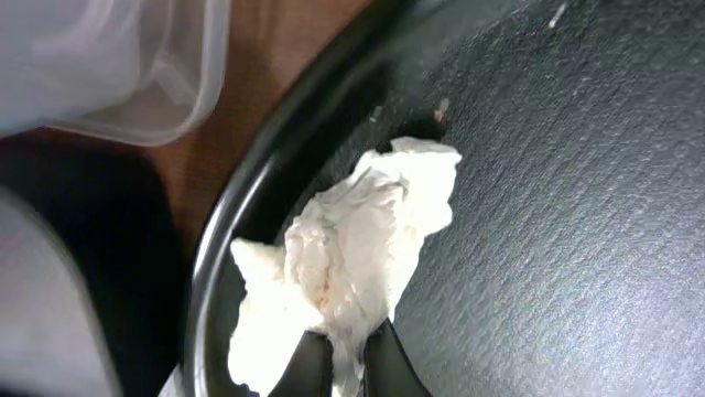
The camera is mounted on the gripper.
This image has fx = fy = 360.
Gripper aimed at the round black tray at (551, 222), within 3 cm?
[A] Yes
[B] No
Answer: B
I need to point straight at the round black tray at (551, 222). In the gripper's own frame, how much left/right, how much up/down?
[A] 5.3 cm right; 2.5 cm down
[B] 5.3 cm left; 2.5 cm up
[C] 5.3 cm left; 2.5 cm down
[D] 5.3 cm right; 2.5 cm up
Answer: D
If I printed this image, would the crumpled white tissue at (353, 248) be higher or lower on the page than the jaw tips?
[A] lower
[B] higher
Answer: B
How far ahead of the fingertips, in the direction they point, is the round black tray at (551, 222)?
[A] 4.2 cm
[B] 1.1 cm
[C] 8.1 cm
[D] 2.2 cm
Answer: B
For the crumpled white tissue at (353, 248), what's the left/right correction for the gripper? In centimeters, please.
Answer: 0.1 cm right.
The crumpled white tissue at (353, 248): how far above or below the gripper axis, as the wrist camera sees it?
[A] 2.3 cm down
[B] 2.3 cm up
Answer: B
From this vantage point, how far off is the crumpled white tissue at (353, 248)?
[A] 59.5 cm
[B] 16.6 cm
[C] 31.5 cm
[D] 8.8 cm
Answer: D
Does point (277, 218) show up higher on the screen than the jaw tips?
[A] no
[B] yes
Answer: B
